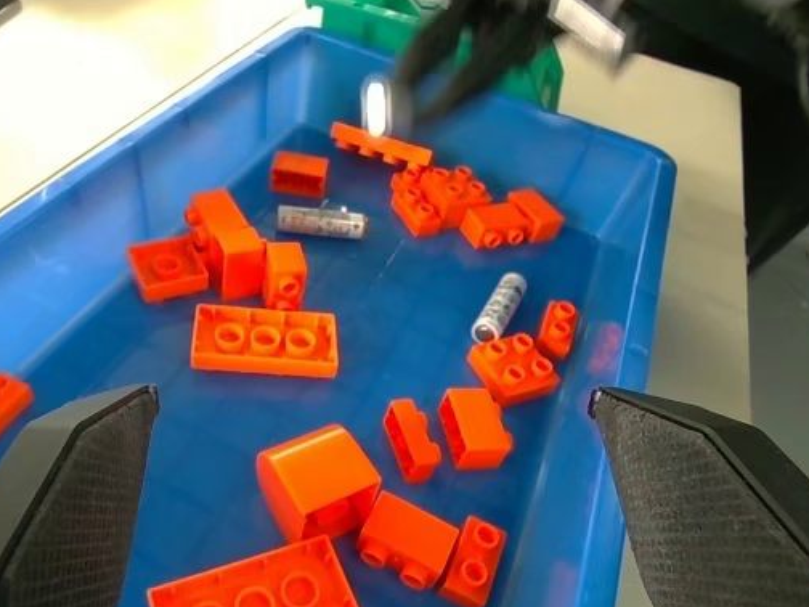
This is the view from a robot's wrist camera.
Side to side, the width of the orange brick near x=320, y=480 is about 39 millimetres.
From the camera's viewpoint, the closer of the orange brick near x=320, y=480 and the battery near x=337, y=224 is the orange brick.
